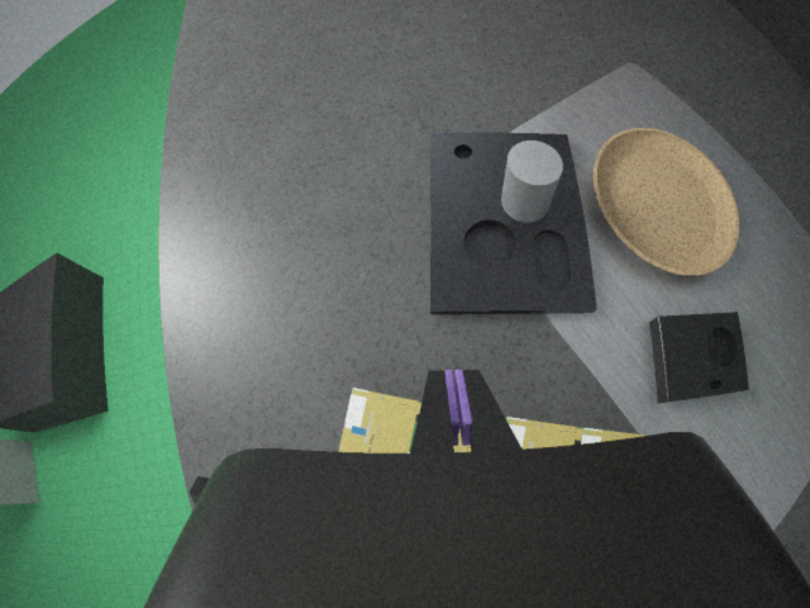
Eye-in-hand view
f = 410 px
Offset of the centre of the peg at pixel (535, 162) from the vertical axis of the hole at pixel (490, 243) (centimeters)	5.4
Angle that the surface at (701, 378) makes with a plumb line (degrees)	90
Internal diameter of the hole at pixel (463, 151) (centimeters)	1.8
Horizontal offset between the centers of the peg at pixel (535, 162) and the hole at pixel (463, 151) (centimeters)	7.9
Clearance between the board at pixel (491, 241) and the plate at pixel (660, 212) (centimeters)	1.4
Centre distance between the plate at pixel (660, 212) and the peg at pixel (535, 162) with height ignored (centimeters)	15.1
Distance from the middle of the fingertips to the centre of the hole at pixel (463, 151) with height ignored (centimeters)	23.7
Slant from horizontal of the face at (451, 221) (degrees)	0
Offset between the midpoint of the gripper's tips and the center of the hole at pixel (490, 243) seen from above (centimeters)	14.1
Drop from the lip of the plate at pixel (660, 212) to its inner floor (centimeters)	1.3
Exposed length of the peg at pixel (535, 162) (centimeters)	5.9
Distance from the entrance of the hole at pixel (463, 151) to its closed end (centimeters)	1.0
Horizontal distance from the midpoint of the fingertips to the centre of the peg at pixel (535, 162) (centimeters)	19.1
